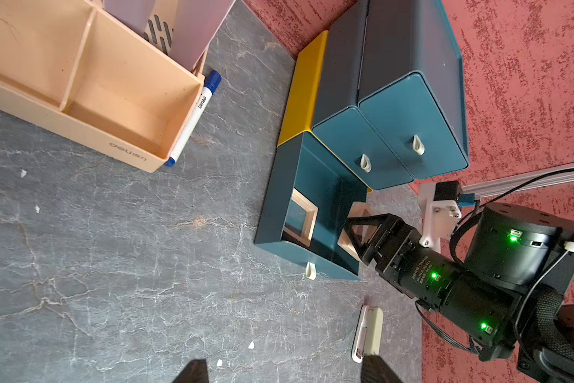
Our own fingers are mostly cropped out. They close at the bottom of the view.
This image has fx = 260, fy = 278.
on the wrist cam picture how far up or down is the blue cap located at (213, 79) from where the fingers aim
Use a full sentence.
Aligning the fingers with the blue cap located at (213, 79), as seen in the wrist camera, takes a vertical move of 9.7 centimeters up.

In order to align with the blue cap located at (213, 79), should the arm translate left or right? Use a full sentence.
To center on the blue cap located at (213, 79), the arm must translate left.

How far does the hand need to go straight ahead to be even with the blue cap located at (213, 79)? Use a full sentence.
To be level with the blue cap located at (213, 79), the gripper must still advance 32.1 centimeters.

